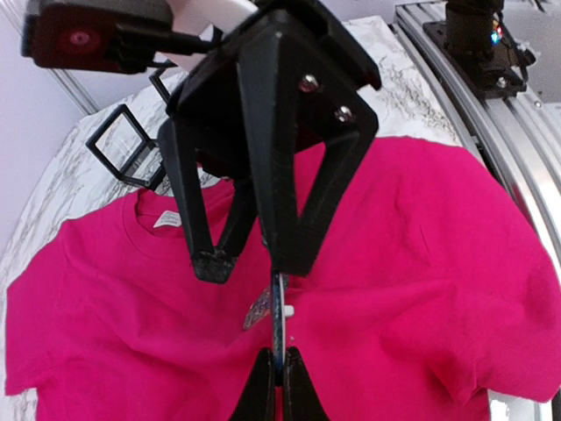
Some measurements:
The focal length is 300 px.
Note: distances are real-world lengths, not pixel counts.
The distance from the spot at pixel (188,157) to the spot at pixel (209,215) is 12 cm.
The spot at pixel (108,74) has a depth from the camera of 58 cm.
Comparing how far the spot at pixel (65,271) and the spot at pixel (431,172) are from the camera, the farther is the spot at pixel (65,271).
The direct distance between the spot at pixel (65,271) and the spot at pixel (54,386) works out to 13 cm.
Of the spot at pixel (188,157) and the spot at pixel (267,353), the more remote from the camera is the spot at pixel (188,157).
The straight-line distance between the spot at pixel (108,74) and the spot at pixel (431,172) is 70 cm.
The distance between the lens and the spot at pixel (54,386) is 19 cm.
